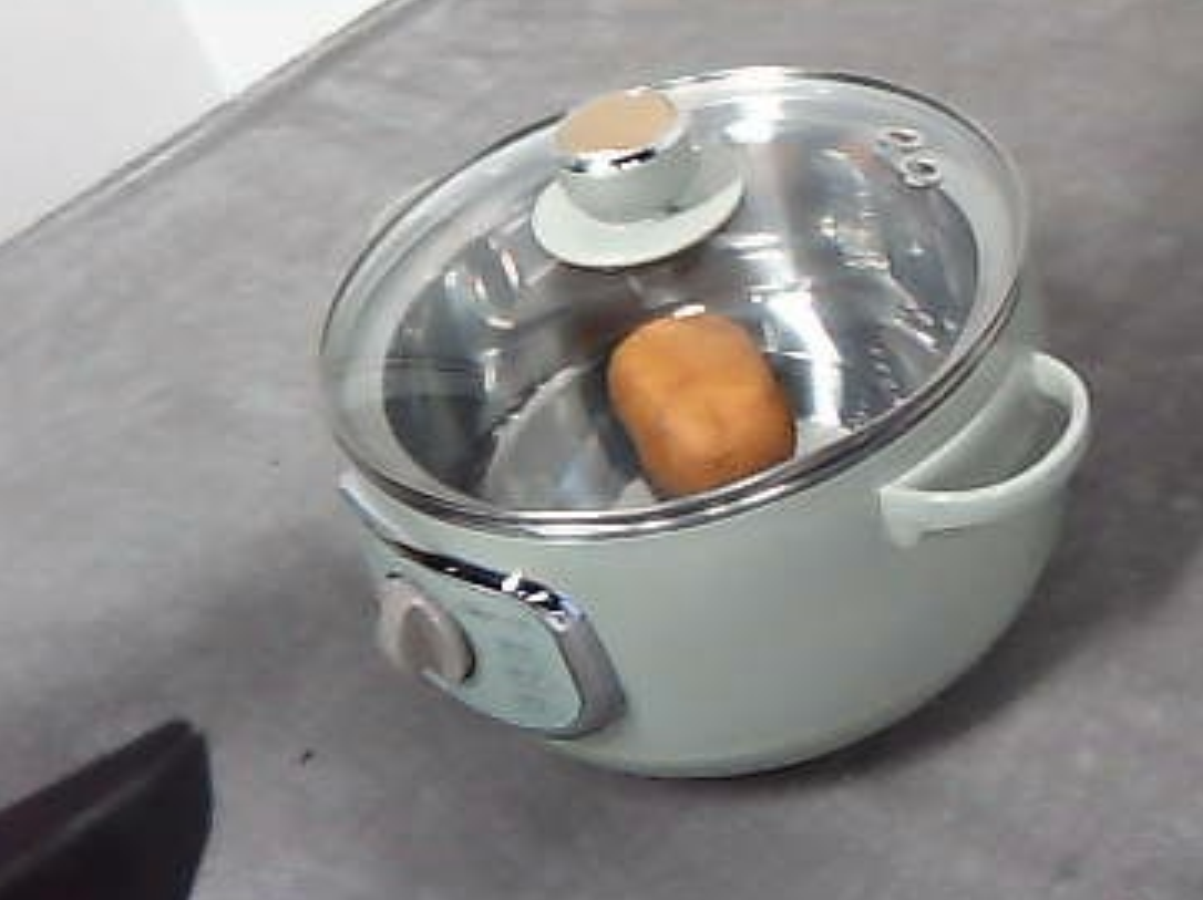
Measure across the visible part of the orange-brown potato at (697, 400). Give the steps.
True size ≈ 5.7 cm
Endpoints: (626, 434), (770, 366)
Size in pixels = √((770 - 626)² + (434 - 366)²) = 159 px
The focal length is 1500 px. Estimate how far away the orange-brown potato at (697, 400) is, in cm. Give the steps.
Depth = focal length · true size / size in pixels = 1500 · 5.7 / 159 = 53.8 cm
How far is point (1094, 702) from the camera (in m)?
0.50
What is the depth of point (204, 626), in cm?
61.5
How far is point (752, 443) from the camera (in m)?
0.50
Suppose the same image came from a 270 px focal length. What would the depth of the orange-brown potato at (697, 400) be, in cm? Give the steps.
Depth = focal length · true size / size in pixels = 270 · 5.7 / 159 = 9.7 cm
